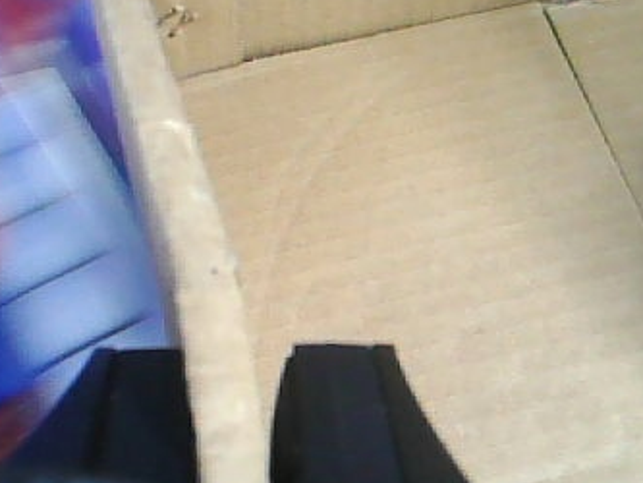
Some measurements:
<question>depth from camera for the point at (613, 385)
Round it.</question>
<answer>30 centimeters</answer>
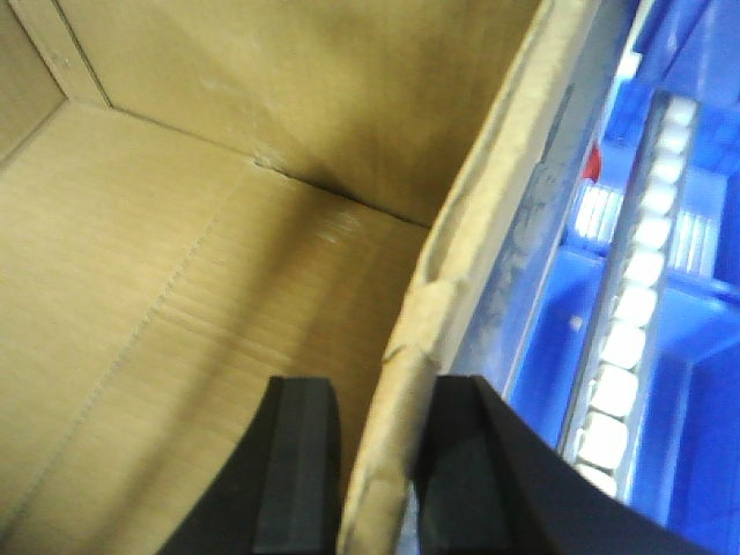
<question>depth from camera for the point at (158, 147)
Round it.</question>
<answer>37 centimeters</answer>
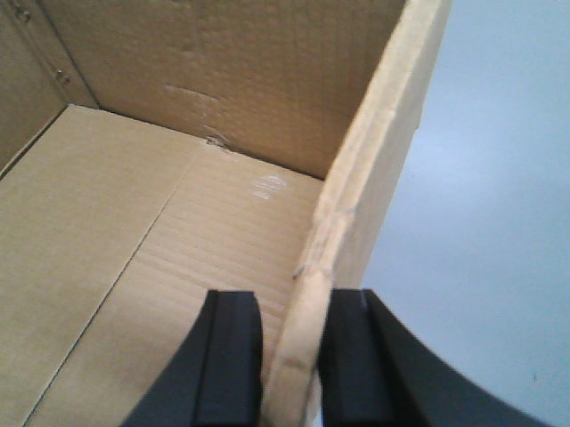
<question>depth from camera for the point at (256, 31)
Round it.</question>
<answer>25 centimeters</answer>
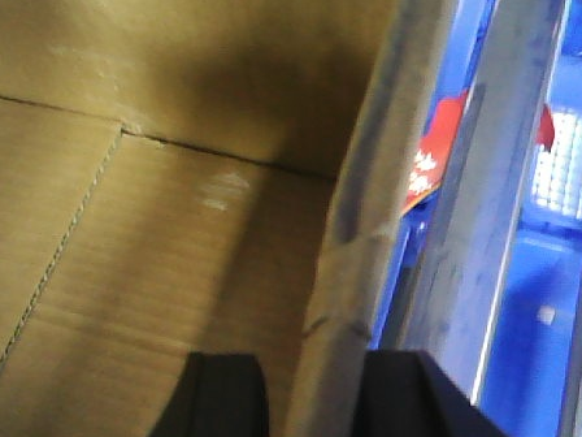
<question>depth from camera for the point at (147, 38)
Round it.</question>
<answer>28 centimeters</answer>
